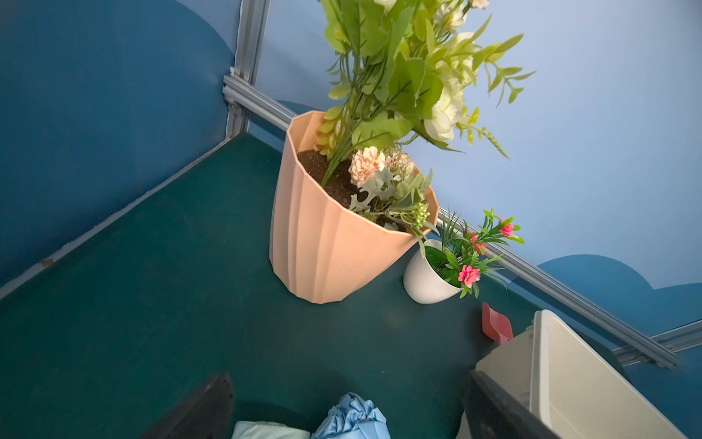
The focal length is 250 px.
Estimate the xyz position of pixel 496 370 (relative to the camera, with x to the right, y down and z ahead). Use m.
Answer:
(0.205, 0.176, 0.336)

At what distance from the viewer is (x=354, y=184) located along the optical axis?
0.911 feet

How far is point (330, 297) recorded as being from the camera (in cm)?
32.7

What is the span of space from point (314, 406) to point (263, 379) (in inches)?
2.51

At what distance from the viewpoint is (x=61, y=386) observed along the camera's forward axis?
19.8 cm

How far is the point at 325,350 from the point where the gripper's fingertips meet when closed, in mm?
234

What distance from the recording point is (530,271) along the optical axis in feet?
1.752

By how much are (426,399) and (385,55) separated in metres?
0.378

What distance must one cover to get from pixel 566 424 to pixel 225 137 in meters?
0.751

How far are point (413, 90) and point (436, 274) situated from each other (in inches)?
10.11

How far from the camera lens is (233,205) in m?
0.377

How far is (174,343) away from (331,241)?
186 mm

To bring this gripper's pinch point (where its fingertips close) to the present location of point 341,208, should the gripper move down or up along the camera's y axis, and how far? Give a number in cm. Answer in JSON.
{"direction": "up", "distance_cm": 7.0}

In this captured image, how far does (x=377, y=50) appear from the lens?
0.666ft

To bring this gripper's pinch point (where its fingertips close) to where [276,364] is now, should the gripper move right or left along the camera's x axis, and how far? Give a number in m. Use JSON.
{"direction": "left", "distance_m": 0.080}

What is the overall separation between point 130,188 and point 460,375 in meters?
0.544

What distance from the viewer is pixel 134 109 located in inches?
11.67

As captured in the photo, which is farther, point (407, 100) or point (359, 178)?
point (359, 178)

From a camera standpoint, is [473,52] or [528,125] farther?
[528,125]

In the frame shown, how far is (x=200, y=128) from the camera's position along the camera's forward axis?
16.43 inches

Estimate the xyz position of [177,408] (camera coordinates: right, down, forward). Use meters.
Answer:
(-0.045, 0.043, 0.065)

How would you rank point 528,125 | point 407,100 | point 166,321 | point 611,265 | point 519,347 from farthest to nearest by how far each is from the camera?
1. point 611,265
2. point 528,125
3. point 519,347
4. point 166,321
5. point 407,100

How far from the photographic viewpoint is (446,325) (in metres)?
0.432

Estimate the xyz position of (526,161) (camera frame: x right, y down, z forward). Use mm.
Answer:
(340, -127, 464)

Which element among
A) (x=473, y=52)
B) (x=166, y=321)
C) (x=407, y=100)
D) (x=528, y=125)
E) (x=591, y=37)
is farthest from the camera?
(x=528, y=125)

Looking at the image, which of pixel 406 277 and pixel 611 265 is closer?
pixel 406 277

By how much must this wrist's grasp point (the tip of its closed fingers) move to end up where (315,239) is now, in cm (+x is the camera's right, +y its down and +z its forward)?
(-3.2, -4.5, 15.2)
